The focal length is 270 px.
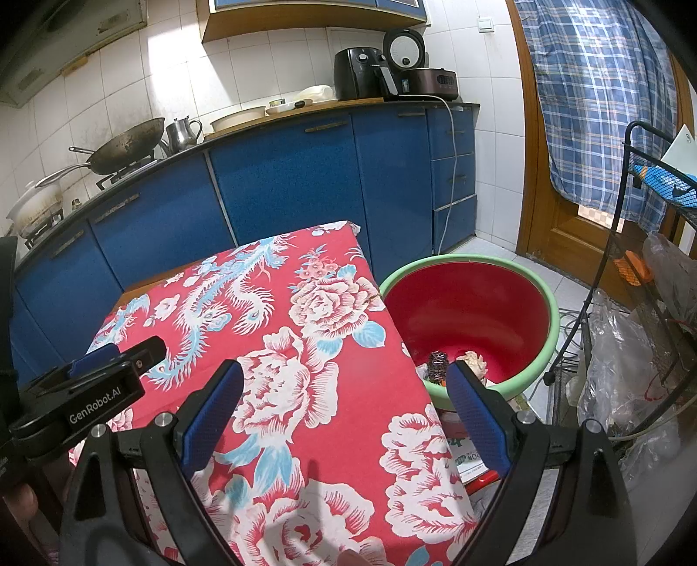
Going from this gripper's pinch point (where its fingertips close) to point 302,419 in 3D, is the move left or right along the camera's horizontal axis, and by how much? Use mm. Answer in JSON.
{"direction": "left", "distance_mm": 40}

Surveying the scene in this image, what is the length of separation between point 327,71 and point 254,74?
0.39 m

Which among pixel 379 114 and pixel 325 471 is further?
pixel 379 114

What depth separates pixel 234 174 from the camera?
2.105 feet

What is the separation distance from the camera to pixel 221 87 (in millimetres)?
834

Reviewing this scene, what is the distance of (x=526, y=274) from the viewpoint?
1.054 ft

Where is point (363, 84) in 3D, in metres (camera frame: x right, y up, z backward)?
(0.071, 0.847, -0.879)

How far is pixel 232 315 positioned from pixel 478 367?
0.43 meters

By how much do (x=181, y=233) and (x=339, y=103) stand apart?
0.61m

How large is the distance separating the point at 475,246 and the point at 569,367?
0.90 m

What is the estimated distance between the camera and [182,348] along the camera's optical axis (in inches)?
12.02

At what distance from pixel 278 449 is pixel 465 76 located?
62.09 inches

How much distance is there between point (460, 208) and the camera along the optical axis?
4.167ft

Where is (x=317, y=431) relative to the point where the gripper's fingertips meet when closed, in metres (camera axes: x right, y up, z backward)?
(-0.025, -0.082, -0.069)

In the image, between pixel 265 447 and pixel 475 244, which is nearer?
pixel 265 447

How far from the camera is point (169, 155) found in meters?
0.82

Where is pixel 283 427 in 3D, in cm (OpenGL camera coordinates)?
(-5.5, -12.0, -20.4)

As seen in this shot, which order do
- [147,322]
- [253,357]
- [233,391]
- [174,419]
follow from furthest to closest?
[147,322] → [253,357] → [233,391] → [174,419]

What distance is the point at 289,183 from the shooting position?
747mm

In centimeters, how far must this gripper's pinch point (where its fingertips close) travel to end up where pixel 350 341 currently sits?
14.5

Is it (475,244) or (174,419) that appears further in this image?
(475,244)

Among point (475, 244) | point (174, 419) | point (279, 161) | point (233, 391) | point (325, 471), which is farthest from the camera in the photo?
point (475, 244)

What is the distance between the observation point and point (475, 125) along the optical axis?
1.08 metres

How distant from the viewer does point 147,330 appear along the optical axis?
13.79 inches

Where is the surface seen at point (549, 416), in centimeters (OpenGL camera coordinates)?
(62.7, -39.8, -57.6)

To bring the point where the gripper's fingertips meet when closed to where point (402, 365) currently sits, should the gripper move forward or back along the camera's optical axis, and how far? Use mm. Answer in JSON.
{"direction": "forward", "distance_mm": 107}

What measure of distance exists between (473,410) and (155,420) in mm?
110
